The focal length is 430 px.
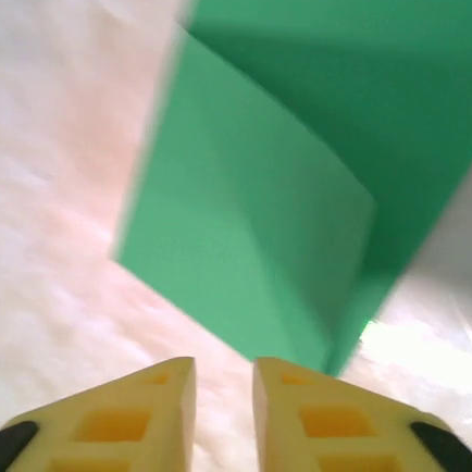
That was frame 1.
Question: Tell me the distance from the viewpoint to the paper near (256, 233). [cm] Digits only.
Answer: 13.8

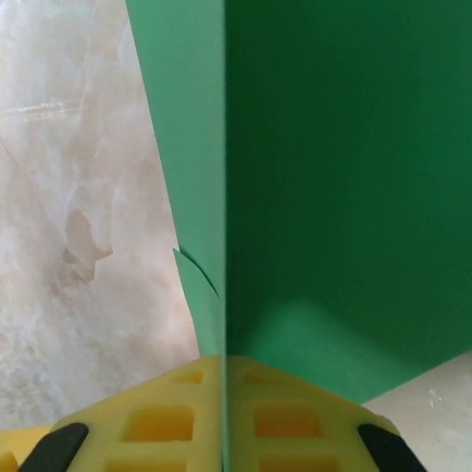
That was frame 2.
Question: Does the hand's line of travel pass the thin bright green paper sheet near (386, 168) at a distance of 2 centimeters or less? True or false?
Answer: False.

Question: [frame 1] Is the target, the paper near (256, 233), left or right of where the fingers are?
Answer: right

